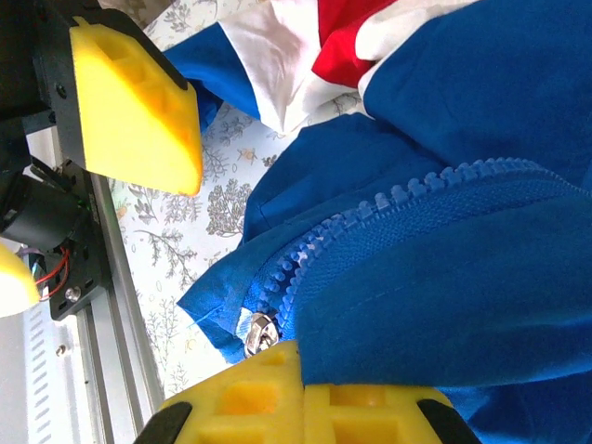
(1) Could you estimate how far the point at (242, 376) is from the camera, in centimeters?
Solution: 7.3 centimeters.
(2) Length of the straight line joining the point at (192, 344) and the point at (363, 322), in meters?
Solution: 0.238 meters.
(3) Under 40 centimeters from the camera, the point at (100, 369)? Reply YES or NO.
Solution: YES.
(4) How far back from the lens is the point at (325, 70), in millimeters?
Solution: 267 millimeters.
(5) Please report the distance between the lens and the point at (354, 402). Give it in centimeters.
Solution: 6.4 centimeters.
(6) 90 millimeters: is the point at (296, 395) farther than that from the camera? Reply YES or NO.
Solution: NO.
